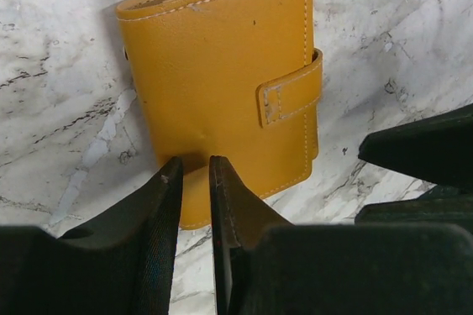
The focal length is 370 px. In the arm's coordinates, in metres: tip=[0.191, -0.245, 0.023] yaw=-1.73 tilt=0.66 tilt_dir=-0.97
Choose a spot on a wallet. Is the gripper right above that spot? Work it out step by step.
Wallet: at (223, 55)
Spot straight below the gripper: (194, 161)
Offset right in the image ≈ 0.010 m
Offset up in the image ≈ 0.045 m
Image right, in the arm's axes = (cos(yaw), sin(yaw)) = (cos(-1.73), sin(-1.73)) = (-0.159, -0.987)
Image up, in the arm's axes = (-sin(yaw), cos(yaw)) = (0.987, -0.159)
Move = offset right × image right + offset up × image up = 0.010 × (-0.159, -0.987) + 0.045 × (0.987, -0.159) = (0.043, -0.017) m
Target = tip + move = (0.191, -0.245) + (0.043, -0.017) = (0.234, -0.262) m
Distance to move = √(0.043² + (-0.017)²) = 0.046 m
Lined up (within 0.02 m)? 0.046 ≥ 0.02, so no
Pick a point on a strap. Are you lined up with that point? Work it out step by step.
Strap: at (287, 94)
Spot straight below the gripper: (194, 161)
Offset right in the image ≈ 0.040 m
Offset up in the image ≈ 0.025 m
Image right, in the arm's axes = (cos(yaw), sin(yaw)) = (cos(-1.73), sin(-1.73)) = (-0.159, -0.987)
Image up, in the arm's axes = (-sin(yaw), cos(yaw)) = (0.987, -0.159)
Move = offset right × image right + offset up × image up = 0.040 × (-0.159, -0.987) + 0.025 × (0.987, -0.159) = (0.018, -0.043) m
Target = tip + move = (0.191, -0.245) + (0.018, -0.043) = (0.209, -0.288) m
Distance to move = √(0.018² + (-0.043)²) = 0.047 m
Lined up (within 0.02 m)? 0.047 ≥ 0.02, so no
